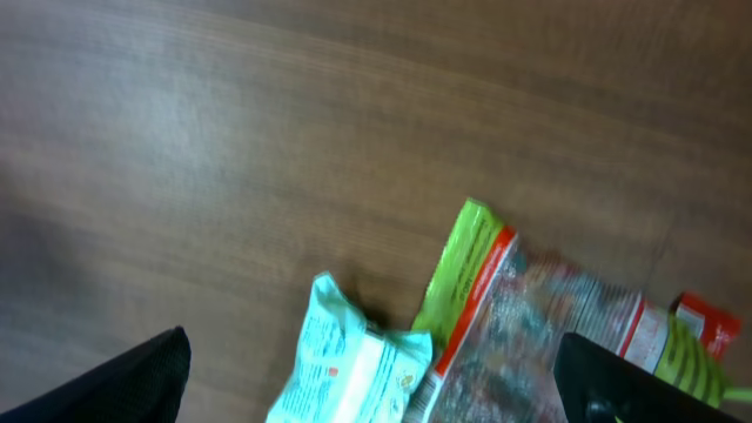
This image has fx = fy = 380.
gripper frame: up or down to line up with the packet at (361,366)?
down
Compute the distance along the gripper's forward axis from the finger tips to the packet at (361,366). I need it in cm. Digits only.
8.1
